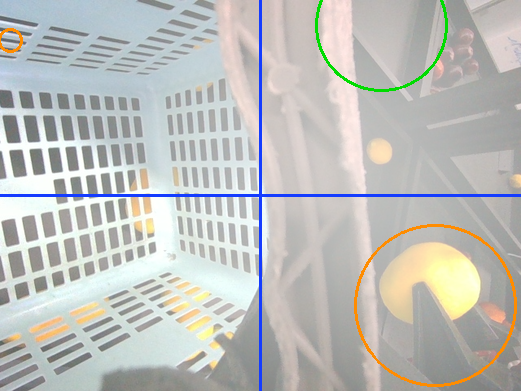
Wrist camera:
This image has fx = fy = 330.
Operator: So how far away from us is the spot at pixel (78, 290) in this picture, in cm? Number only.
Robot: 28.6
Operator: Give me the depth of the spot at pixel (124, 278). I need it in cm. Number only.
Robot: 31.1
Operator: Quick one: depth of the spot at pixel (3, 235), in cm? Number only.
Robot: 25.0
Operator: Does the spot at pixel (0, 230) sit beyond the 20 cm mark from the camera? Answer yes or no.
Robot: yes
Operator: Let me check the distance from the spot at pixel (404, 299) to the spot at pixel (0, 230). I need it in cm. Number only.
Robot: 32.4
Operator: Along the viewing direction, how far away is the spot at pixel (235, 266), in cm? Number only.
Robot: 30.3
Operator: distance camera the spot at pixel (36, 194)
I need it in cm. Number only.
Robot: 25.9
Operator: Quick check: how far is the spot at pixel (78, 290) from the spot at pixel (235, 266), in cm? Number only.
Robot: 14.0
